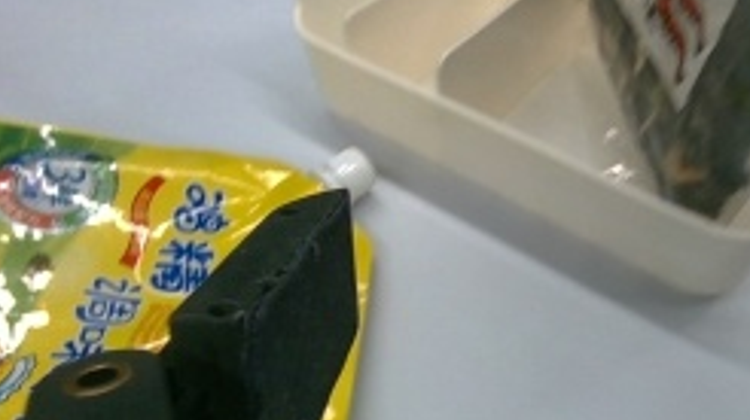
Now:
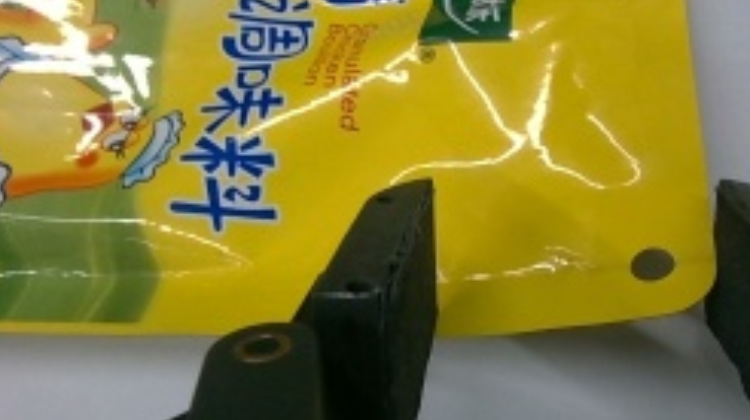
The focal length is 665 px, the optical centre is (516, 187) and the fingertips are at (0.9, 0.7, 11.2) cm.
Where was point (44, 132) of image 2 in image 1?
out of view
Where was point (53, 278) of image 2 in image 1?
out of view
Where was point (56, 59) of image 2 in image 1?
out of view
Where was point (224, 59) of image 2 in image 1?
[74, 321]
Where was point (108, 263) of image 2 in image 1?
out of view
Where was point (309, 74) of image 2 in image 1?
[131, 337]
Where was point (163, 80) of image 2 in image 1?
[28, 332]
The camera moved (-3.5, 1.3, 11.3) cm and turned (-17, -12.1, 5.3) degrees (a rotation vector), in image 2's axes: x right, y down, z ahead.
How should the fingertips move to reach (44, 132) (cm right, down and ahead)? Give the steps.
Match in image 1: out of view, so can't triangulate
Depth ≈ 13.3 cm
Right of the camera ≈ -9.6 cm
Down from the camera ≈ -1.1 cm
From the fingertips = (right, down, depth) - fingertips = (-9.6, -1.1, 13.3) - (0.9, 0.7, 11.2) = (-10.5, -1.8, 2.1) cm
Between the fingers? no
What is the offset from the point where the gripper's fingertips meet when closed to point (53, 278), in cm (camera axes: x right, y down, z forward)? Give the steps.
Match in image 1: out of view, so can't triangulate
Depth ≈ 12.8 cm
Right of the camera = (x - centre x) · depth / focal length = (53 - 516) · 12.8 / 665 = -8.9 cm
Down from the camera = (y - centre y) · depth / focal length = (278 - 187) · 12.8 / 665 = 1.8 cm
From the fingertips = (right, down, depth) - fingertips = (-8.9, 1.8, 12.8) - (0.9, 0.7, 11.2) = (-9.8, 1.1, 1.6) cm
Between the fingers? no
